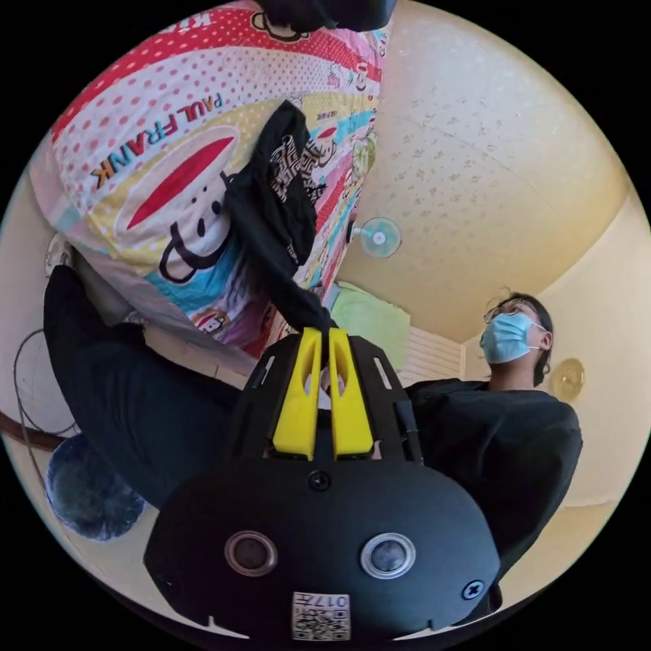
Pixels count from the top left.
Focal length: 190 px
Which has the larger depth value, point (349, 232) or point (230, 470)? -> point (349, 232)
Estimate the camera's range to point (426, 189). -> about 3.4 ft
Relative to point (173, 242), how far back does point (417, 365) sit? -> about 7.4 ft
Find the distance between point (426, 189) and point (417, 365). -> about 6.8 ft
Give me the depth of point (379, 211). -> about 4.4 ft
